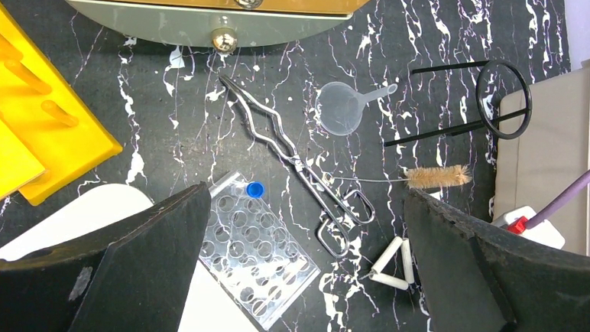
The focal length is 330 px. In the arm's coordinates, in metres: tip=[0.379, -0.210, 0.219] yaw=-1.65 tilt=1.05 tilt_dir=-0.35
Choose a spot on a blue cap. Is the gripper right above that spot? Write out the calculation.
Blue cap: at (255, 187)
Spot straight below the gripper: (222, 189)
Error right in the image ≈ 0.011 m
Error up in the image ≈ 0.002 m
Image right, in the arm's axes = (cos(yaw), sin(yaw)) = (cos(-1.65), sin(-1.65)) = (-0.079, -0.997)
Image up, in the arm's axes = (-sin(yaw), cos(yaw)) = (0.997, -0.079)
Move = error right · image right + error up · image up = 0.011 · (-0.079, -0.997) + 0.002 · (0.997, -0.079) = (0.001, -0.011) m
Target = tip + move = (0.379, -0.210) + (0.001, -0.011) = (0.380, -0.221) m
Distance to move = √(0.001² + (-0.011)²) = 0.011 m
Lined up (within 0.02 m)? 0.011 < 0.02, so yes
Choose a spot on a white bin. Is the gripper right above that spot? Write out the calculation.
White bin: at (579, 133)
Spot straight below the gripper: (222, 189)
Error right in the image ≈ 0.384 m
Error up in the image ≈ 0.066 m
Image right, in the arm's axes = (cos(yaw), sin(yaw)) = (cos(-1.65), sin(-1.65)) = (-0.079, -0.997)
Image up, in the arm's axes = (-sin(yaw), cos(yaw)) = (0.997, -0.079)
Move = error right · image right + error up · image up = 0.384 · (-0.079, -0.997) + 0.066 · (0.997, -0.079) = (0.035, -0.388) m
Target = tip + move = (0.379, -0.210) + (0.035, -0.388) = (0.414, -0.598) m
Distance to move = √(0.035² + (-0.388)²) = 0.390 m
Lined up (within 0.02 m)? 0.390 ≥ 0.02, so no
